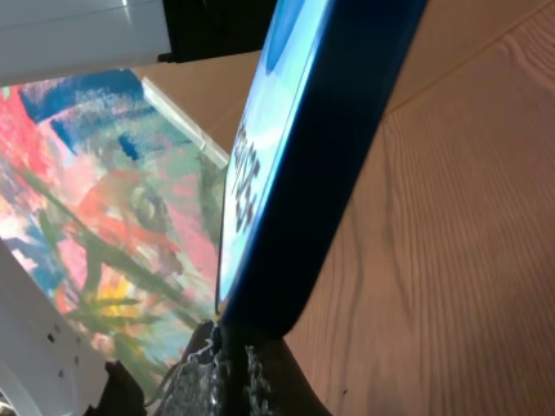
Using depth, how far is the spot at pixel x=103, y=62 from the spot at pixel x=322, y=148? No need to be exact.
about 16 cm

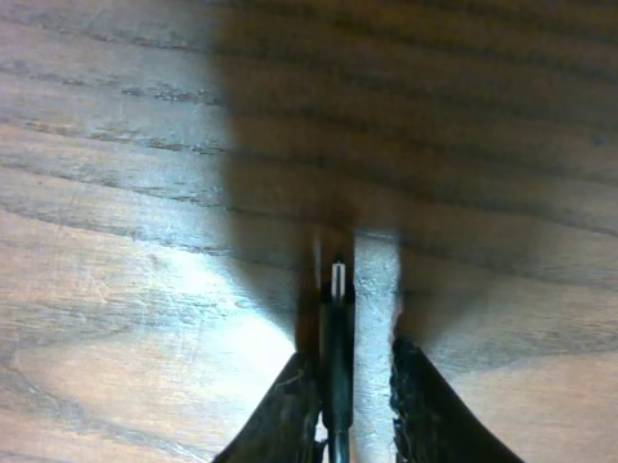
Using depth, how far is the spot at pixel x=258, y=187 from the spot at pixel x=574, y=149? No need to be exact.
about 5 cm

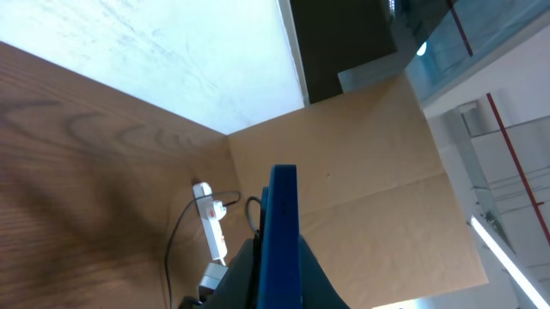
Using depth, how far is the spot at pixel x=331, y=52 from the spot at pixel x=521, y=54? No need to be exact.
about 218 cm

